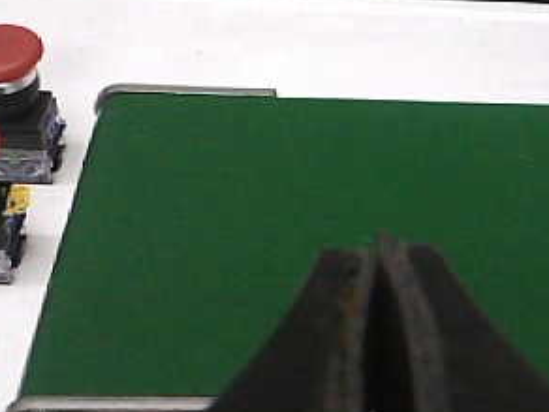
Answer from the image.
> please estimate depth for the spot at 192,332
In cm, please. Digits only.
33.4
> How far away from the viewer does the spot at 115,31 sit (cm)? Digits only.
56.0
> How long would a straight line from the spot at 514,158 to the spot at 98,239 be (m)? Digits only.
0.174
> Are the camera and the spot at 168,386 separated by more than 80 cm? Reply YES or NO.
NO
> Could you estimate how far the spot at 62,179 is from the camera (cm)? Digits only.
47.8
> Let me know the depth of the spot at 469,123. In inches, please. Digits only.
16.0
